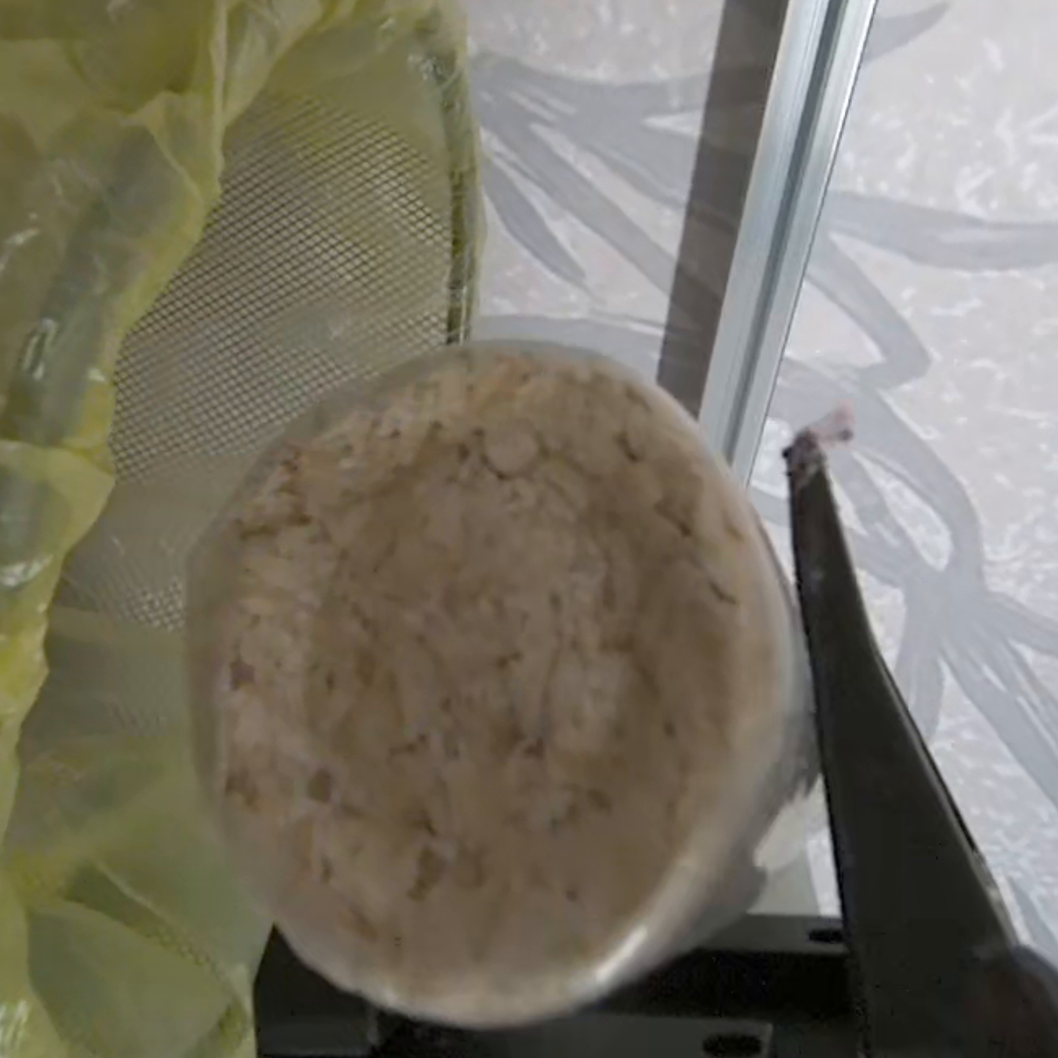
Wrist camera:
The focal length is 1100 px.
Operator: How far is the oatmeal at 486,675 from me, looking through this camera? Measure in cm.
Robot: 10.7 cm
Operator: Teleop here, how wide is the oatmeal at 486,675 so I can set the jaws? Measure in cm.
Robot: 6.2 cm
